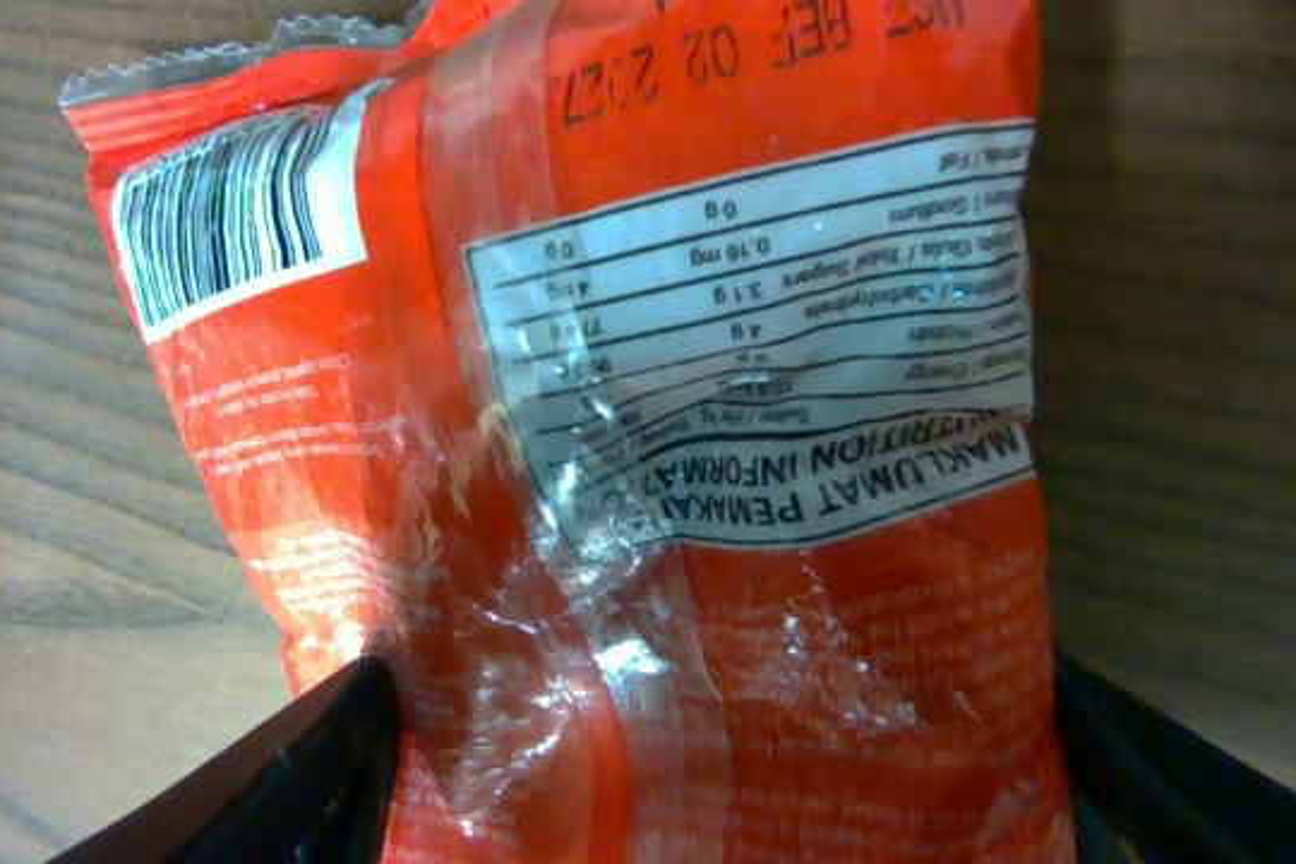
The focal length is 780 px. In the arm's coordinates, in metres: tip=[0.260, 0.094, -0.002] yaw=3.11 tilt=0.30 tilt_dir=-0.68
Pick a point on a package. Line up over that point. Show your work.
Package: pixel (570, 255)
Going straight down, the gripper lands at: (675, 714)
Error right in the image ≈ -0.004 m
Error up in the image ≈ 0.056 m
Image right, in the arm's axes = (cos(yaw), sin(yaw)) = (cos(3.11), sin(3.11)) = (-1.000, 0.032)
Image up, in the arm's axes = (-sin(yaw), cos(yaw)) = (-0.032, -1.000)
Move = error right × image right + error up × image up = -0.004 × (-1.000, 0.032) + 0.056 × (-0.032, -1.000) = (0.002, -0.056) m
New position = tip + move = (0.260, 0.094) + (0.002, -0.056) = (0.262, 0.038) m
Distance to move = √(0.002² + (-0.056)²) = 0.056 m
Lined up before moving (within 0.02 m)? 0.056 ≥ 0.02, so no
